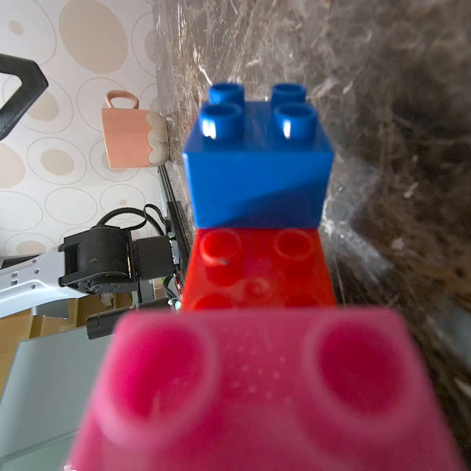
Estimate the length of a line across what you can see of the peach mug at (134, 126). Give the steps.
True span ≈ 12.8 cm
Opposite edges: (131, 93), (138, 166)
Span in pixels = √((138 − 131)² + (166 − 93)²) = 73 px
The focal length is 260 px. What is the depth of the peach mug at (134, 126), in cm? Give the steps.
Depth = focal length × true span / span in pixels = 260 × 12.8 / 73 = 45.6 cm
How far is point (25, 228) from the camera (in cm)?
63.3
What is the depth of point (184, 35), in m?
0.260
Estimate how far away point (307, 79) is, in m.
0.099
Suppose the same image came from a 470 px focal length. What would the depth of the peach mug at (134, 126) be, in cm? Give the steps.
Depth = focal length × true span / span in pixels = 470 × 12.8 / 73 = 82.4 cm
